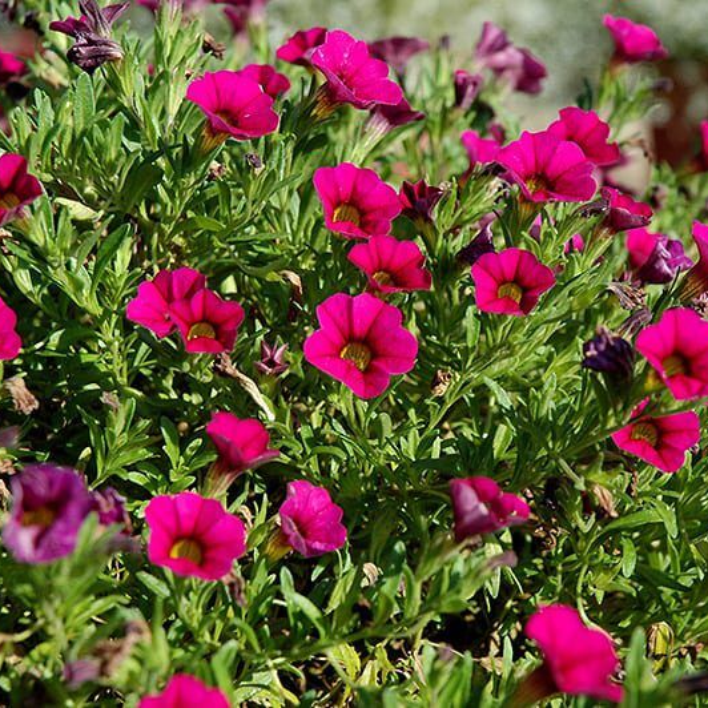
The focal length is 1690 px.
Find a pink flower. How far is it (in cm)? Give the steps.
Location: (361, 344)
Opposite edges: (317, 318), (410, 370)
Apparent size = sqrt((410 - 317)^2 + (370 - 318)^2) = 107 px
Actual size ≈ 3.0 cm
Distance from the camera = focal length * actual size / apparent size = 1690 * 3.0 / 107 = 47.4 cm
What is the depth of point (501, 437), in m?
0.493
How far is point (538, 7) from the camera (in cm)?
118.6
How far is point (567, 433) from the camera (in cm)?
47.9
